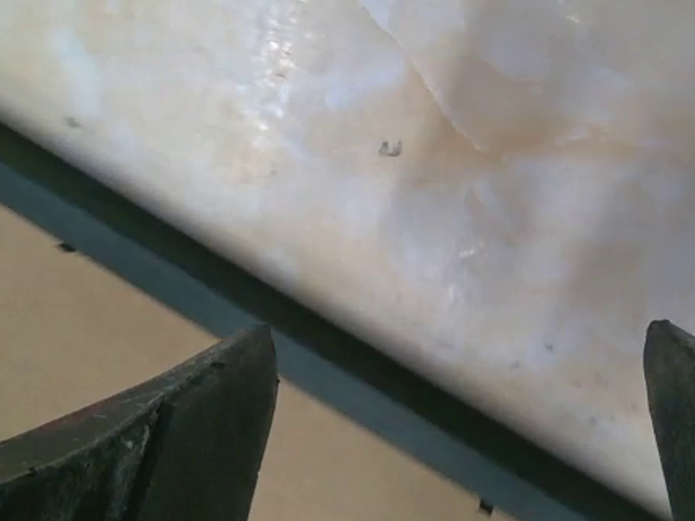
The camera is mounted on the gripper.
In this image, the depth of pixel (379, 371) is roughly 20cm.
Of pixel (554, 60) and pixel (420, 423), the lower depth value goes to pixel (554, 60).
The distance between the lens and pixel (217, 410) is 12cm.
